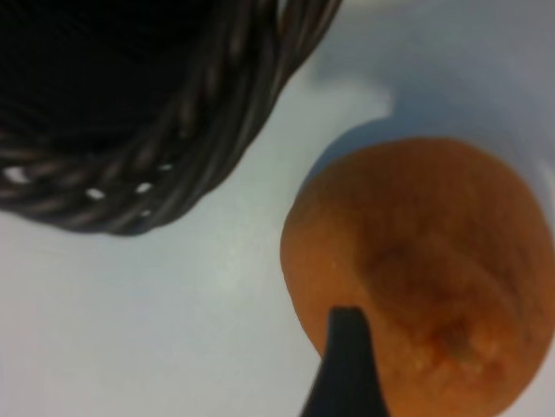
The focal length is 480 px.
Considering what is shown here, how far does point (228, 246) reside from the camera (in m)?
0.181

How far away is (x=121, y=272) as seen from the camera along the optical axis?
188 millimetres

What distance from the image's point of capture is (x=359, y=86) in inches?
6.55

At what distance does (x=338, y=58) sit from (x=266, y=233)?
68 millimetres

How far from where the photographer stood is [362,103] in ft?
0.549

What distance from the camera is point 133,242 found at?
0.609 feet

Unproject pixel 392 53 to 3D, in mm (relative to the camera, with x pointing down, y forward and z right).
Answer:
(-53, 163, 39)

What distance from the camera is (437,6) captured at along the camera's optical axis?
0.160 meters

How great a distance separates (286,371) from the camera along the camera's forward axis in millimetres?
189

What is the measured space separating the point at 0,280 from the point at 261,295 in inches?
4.14

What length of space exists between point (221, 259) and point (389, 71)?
9.1 cm

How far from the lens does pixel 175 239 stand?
0.183 meters

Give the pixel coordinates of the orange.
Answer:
(424, 278)

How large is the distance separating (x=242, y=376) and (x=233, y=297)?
3.2 centimetres

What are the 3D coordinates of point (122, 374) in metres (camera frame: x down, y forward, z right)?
(0.066, 0.195, -0.062)
